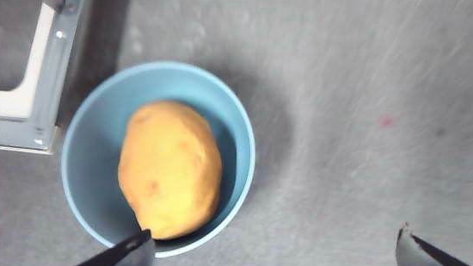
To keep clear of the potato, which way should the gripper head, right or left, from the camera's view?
right
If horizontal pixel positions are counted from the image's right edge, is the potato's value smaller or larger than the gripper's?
larger
